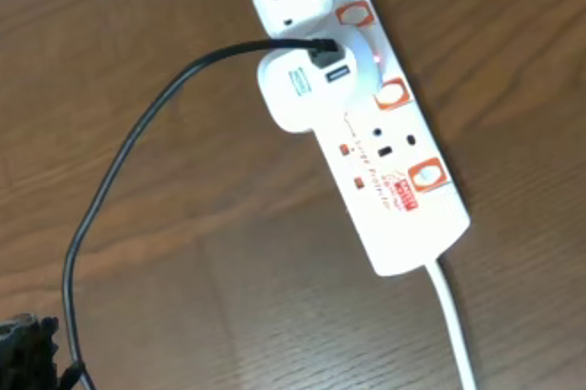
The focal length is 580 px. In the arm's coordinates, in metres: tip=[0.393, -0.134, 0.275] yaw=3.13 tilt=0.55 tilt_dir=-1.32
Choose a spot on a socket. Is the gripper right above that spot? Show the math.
Socket: pixel (371, 146)
Going straight down, the gripper lands at: (387, 234)
Gap right in the picture ≈ -0.010 m
Gap up in the picture ≈ 0.053 m
Picture right, in the arm's axes = (cos(yaw), sin(yaw)) = (cos(3.13), sin(3.13)) = (-1.000, 0.012)
Picture up, in the arm's axes = (-sin(yaw), cos(yaw)) = (-0.012, -1.000)
Move = gap right × picture right + gap up × picture up = -0.010 × (-1.000, 0.012) + 0.053 × (-0.012, -1.000) = (0.009, -0.053) m
Goal = tip + move = (0.393, -0.134) + (0.009, -0.053) = (0.402, -0.187) m
Length of the move = √(0.009² + (-0.053)²) = 0.054 m
Lined up (within 0.02 m)? 0.054 ≥ 0.02, so no
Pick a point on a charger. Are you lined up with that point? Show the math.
Charger: pixel (312, 84)
Going straight down, the gripper lands at: (387, 234)
Gap right in the picture ≈ -0.041 m
Gap up in the picture ≈ 0.087 m
Picture right, in the arm's axes = (cos(yaw), sin(yaw)) = (cos(3.13), sin(3.13)) = (-1.000, 0.012)
Picture up, in the arm's axes = (-sin(yaw), cos(yaw)) = (-0.012, -1.000)
Move = gap right × picture right + gap up × picture up = -0.041 × (-1.000, 0.012) + 0.087 × (-0.012, -1.000) = (0.040, -0.087) m
Goal = tip + move = (0.393, -0.134) + (0.040, -0.087) = (0.433, -0.221) m
Length of the move = √(0.040² + (-0.087)²) = 0.096 m
Lined up (within 0.02 m)? 0.096 ≥ 0.02, so no
